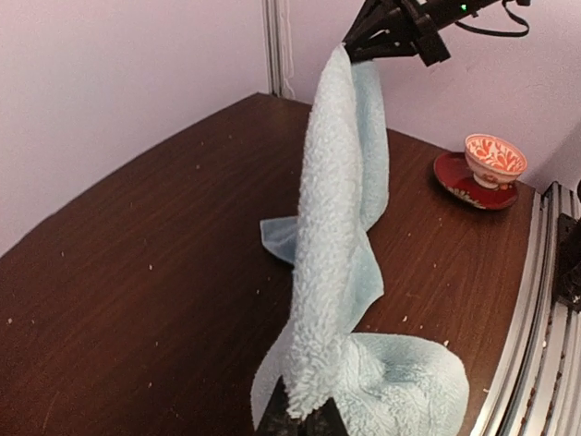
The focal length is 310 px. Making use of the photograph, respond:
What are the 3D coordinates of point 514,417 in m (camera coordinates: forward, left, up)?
(0.209, -0.222, -0.197)

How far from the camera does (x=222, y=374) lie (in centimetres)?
27.6

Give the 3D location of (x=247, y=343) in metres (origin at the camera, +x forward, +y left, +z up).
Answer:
(0.300, 0.045, -0.128)

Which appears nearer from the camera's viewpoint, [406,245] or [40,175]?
[406,245]

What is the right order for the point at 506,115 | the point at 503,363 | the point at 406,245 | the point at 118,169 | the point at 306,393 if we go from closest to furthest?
the point at 306,393 → the point at 503,363 → the point at 406,245 → the point at 506,115 → the point at 118,169

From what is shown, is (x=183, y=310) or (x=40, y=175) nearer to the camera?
(x=183, y=310)

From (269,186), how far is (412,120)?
37.6cm

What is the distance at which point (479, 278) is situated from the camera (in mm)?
336

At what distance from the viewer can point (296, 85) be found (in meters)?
0.791

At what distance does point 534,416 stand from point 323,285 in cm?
32.5

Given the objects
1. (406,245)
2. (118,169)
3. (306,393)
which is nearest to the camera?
(306,393)

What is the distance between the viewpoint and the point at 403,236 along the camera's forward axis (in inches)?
15.59

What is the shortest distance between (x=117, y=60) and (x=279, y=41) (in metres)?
0.418

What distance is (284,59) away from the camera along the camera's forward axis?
2.479 feet

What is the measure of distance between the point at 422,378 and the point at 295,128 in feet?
1.866

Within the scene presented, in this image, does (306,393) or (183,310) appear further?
(183,310)

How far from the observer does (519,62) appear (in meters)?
0.406

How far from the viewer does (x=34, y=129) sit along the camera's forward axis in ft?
1.297

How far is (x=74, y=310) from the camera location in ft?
1.079

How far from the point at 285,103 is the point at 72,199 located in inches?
20.62

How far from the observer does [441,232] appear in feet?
1.303

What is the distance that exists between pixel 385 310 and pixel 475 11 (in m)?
0.319

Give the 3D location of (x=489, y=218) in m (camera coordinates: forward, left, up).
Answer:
(0.410, -0.304, 0.001)
